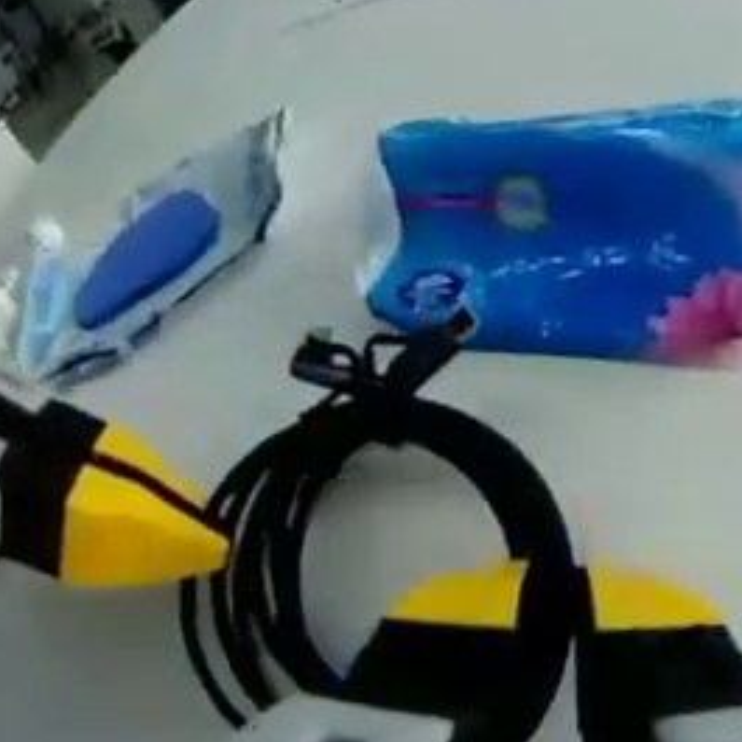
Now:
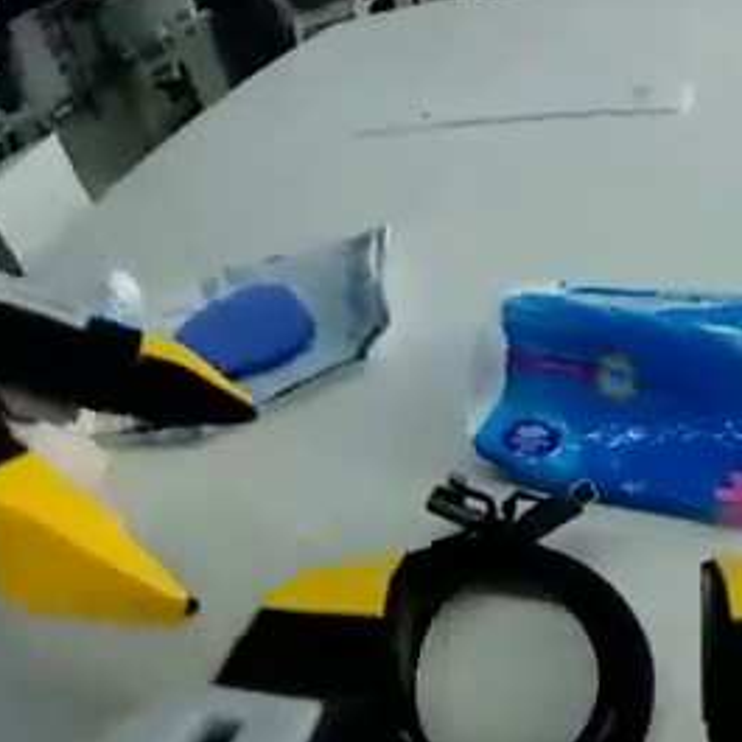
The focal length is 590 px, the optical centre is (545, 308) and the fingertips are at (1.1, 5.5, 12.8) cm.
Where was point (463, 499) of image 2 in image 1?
[329, 357]
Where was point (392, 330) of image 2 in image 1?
[287, 204]
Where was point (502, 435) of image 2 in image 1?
[398, 290]
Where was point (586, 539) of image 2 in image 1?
[495, 396]
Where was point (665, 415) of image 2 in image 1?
[582, 242]
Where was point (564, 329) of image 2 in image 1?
[451, 155]
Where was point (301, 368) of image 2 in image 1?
[204, 265]
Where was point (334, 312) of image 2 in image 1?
[236, 201]
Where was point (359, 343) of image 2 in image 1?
[257, 224]
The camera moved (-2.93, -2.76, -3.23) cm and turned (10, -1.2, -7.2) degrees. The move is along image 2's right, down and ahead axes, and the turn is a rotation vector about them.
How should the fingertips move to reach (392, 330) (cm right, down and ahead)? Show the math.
In image 1: (287, 204)
Lens distortion: too large to triangulate
Estimated depth ~ 29.9 cm
Right of the camera ~ -8.0 cm
Down from the camera ~ 1.1 cm
From the fingertips = (right, down, depth) - fingertips = (-8.0, 1.1, 29.9) - (1.1, 5.5, 12.8) = (-9.1, -4.4, 17.1) cm
Between the fingers? no
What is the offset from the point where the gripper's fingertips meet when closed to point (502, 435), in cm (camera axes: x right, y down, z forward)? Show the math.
In image 1: (398, 290)
Lens distortion: small
Without the rotation = (398, 290) rotated by (-10, 1.2, 7.2) degrees = (407, 375)
Disparity in x = 407 - 502 = -95 px
Pixels from centre = 407 - 545 = -138 px
Depth = (focal length * move right - pixels from centre * move ahead) / disparity = (590 * (-2.93) - (-138) * (-3.23)) / (-95) = (-1728.7 - 445.74) / (-95) = -2174.44 / (-95) = 22.9 cm
Right of the camera = (x - centre x) * depth / focal length = (502 - 545) * 22.9 / 590 = -1.7 cm
Down from the camera = (y - centre y) * depth / focal length = (435 - 308) * 22.9 / 590 = 4.9 cm
From the fingertips = (right, down, depth) - fingertips = (-1.7, 4.9, 22.9) - (1.1, 5.5, 12.8) = (-2.8, -0.6, 10.1) cm
Between the fingers? no
